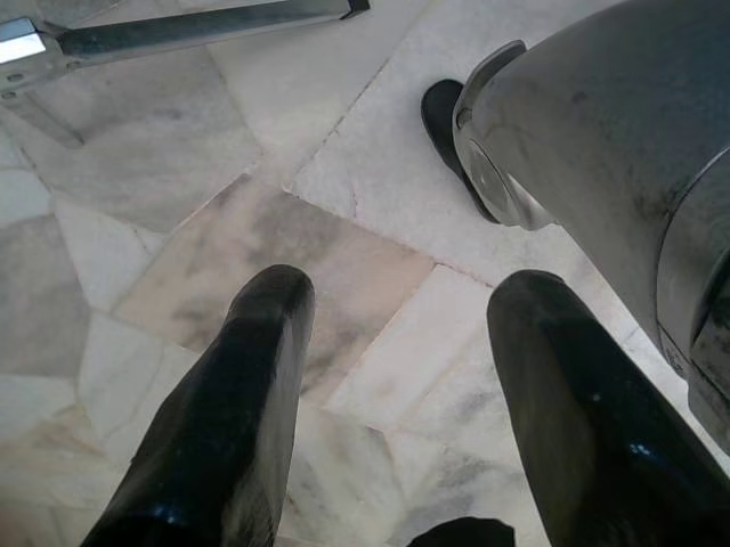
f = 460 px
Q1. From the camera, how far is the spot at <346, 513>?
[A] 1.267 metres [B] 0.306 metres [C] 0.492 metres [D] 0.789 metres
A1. D

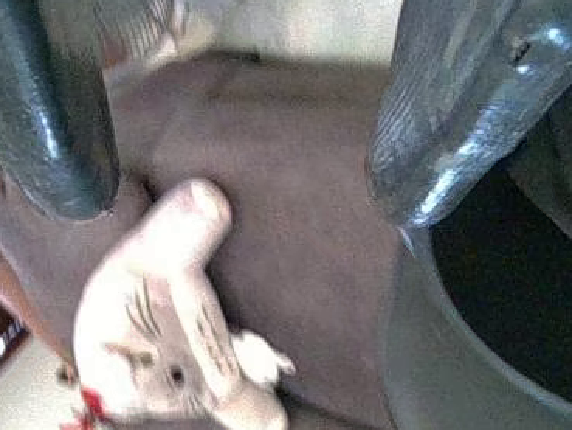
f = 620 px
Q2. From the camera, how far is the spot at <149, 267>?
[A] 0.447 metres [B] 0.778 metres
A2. B

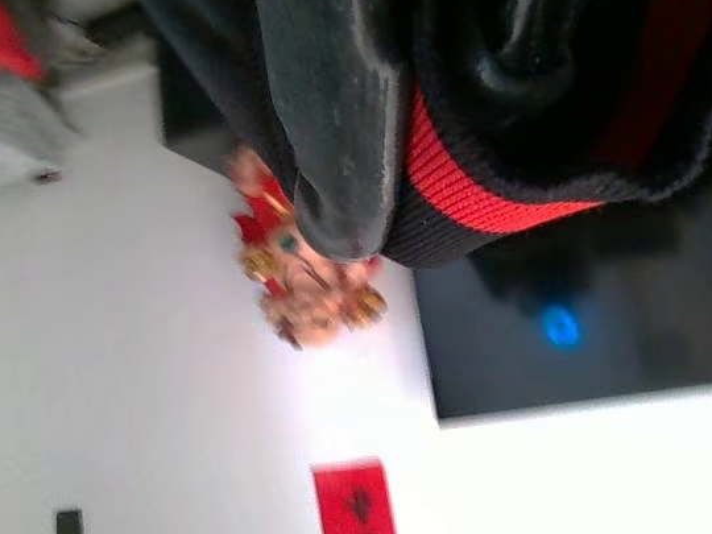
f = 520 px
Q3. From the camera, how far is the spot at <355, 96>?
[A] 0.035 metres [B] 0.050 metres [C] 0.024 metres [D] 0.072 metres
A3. D

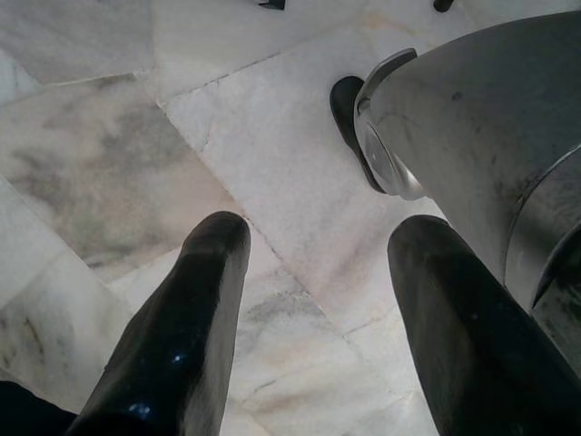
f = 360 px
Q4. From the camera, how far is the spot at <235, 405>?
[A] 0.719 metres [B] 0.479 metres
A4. A

